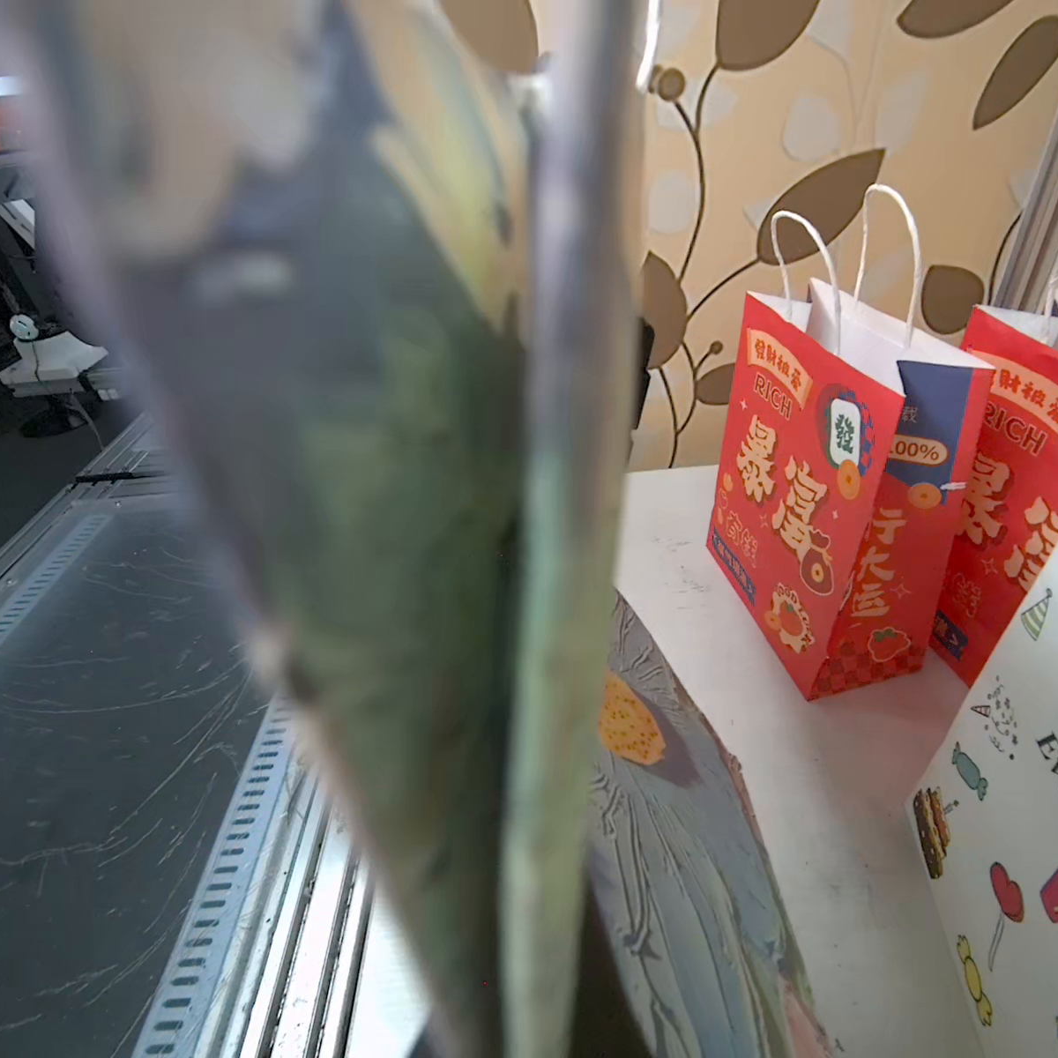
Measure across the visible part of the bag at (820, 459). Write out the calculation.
Physical size: about 20.8 cm
Opposite edges: (723, 439), (961, 489)
Apparent size = sqrt((961 - 723)^2 + (489 - 439)^2) = 243 px
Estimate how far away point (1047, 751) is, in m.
0.279
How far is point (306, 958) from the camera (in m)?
0.394
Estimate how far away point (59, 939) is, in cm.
41.8
